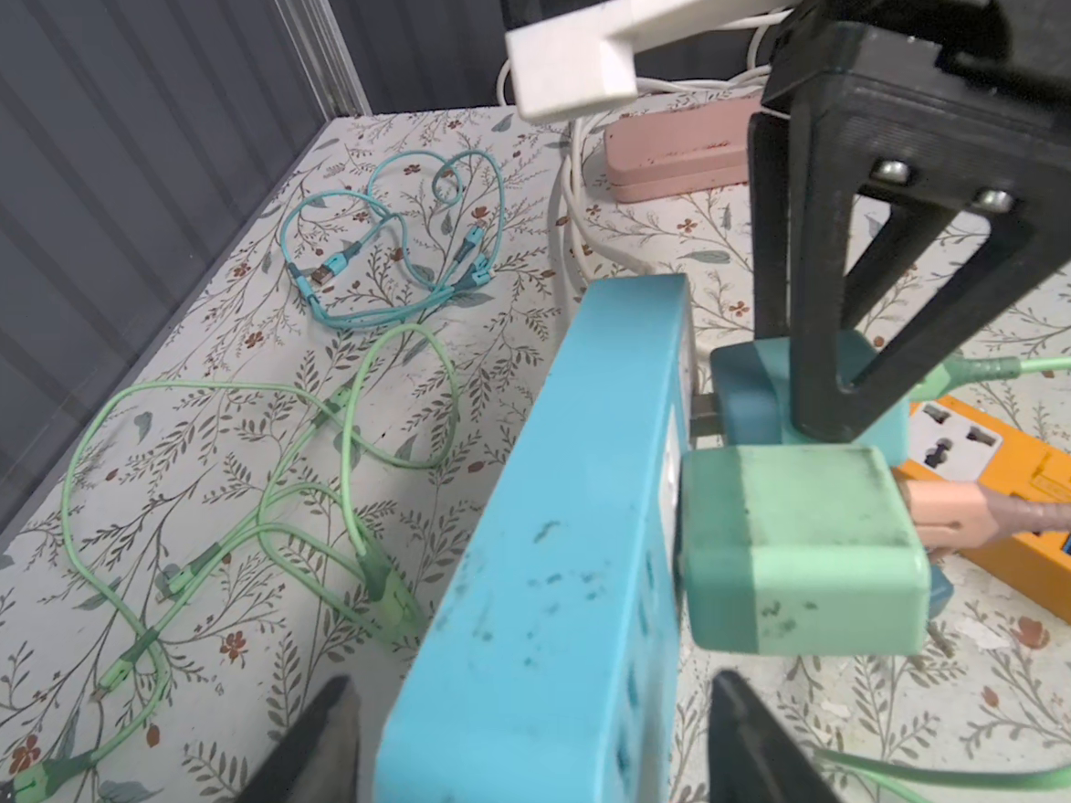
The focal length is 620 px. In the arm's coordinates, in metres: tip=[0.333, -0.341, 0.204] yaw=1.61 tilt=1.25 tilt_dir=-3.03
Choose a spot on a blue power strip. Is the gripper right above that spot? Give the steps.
Blue power strip: at (530, 723)
Where the gripper would land: (528, 701)
Gap right in the picture ≈ 0.005 m
Gap up in the picture ≈ -0.008 m
Picture right, in the arm's axes = (cos(yaw), sin(yaw)) = (cos(1.61), sin(1.61)) = (-0.039, 0.999)
Picture up, in the arm's axes = (-sin(yaw), cos(yaw)) = (-0.999, -0.039)
Move = gap right × picture right + gap up × picture up = 0.005 × (-0.039, 0.999) + (-0.008) × (-0.999, -0.039) = (0.008, 0.005) m
Target = tip + move = (0.333, -0.341) + (0.008, 0.005) = (0.341, -0.336) m
Distance to move = √(0.008² + 0.005²) = 0.009 m
Lined up (within 0.02 m)? 0.009 < 0.02, so yes
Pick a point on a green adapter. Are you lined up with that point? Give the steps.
Green adapter: at (804, 563)
Where the gripper would land: (528, 701)
Gap right in the picture ≈ 0.048 m
Gap up in the picture ≈ 0.022 m
Picture right, in the arm's axes = (cos(yaw), sin(yaw)) = (cos(1.61), sin(1.61)) = (-0.039, 0.999)
Picture up, in the arm's axes = (-sin(yaw), cos(yaw)) = (-0.999, -0.039)
Move = gap right × picture right + gap up × picture up = 0.048 × (-0.039, 0.999) + 0.022 × (-0.999, -0.039) = (-0.024, 0.047) m
Target = tip + move = (0.333, -0.341) + (-0.024, 0.047) = (0.309, -0.294) m
Distance to move = √((-0.024)² + 0.047²) = 0.053 m
Lined up (within 0.02 m)? 0.053 ≥ 0.02, so no
